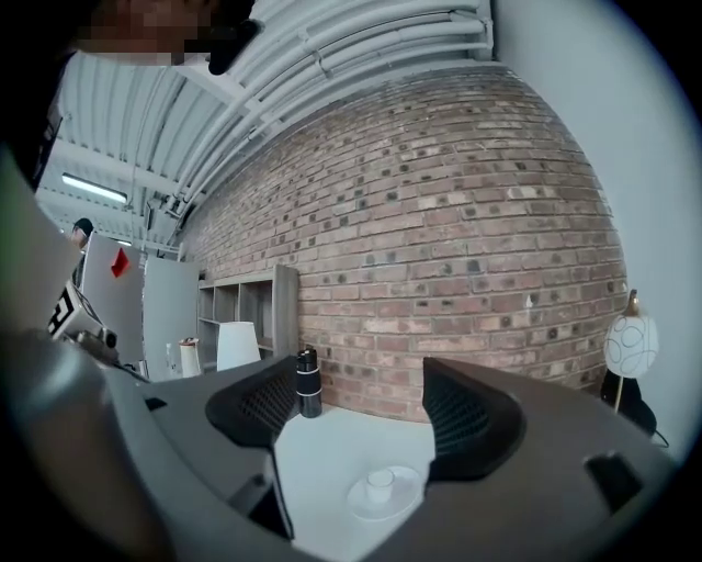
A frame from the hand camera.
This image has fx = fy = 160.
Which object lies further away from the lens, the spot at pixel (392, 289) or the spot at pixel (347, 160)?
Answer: the spot at pixel (347, 160)
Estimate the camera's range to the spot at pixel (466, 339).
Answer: about 0.430 meters
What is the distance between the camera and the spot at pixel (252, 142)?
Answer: about 1.150 meters
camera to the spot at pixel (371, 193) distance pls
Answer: about 0.623 meters
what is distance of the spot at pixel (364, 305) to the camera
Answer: about 0.582 meters
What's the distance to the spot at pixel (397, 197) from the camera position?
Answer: about 0.575 meters
